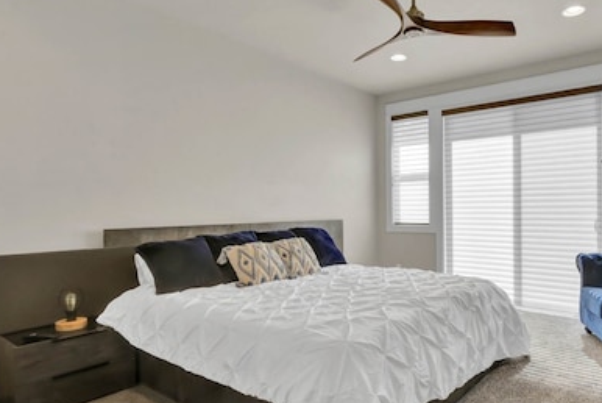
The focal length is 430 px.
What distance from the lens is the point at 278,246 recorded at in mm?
3505

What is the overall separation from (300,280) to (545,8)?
276 centimetres

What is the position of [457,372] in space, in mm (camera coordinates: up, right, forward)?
(-929, 859, 2245)

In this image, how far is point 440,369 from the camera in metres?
2.11

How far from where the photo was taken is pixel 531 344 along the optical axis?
3244mm

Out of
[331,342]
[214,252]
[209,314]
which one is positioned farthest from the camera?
[214,252]

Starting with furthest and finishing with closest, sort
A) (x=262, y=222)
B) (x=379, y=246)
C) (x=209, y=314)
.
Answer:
1. (x=379, y=246)
2. (x=262, y=222)
3. (x=209, y=314)

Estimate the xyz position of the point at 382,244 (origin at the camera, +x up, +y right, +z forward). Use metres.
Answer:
(-0.57, 1.12, 5.65)

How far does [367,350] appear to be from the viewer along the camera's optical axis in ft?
5.86

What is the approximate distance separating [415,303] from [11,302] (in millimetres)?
2443

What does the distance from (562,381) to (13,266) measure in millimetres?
3501

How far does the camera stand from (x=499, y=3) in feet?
9.72

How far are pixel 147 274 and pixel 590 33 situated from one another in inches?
158

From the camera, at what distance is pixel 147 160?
3627 millimetres

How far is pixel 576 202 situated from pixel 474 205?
1.11 m

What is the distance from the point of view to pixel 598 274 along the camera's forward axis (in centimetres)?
329

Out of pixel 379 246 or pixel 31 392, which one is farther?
pixel 379 246

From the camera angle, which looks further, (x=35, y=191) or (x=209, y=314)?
(x=35, y=191)

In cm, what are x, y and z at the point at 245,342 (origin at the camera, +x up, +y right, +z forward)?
(-66, -24, 211)

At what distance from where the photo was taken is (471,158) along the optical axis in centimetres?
478

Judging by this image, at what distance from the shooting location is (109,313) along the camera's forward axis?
119 inches

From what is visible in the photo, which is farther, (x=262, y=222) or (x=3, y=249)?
(x=262, y=222)

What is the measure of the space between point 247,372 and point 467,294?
1.41 meters
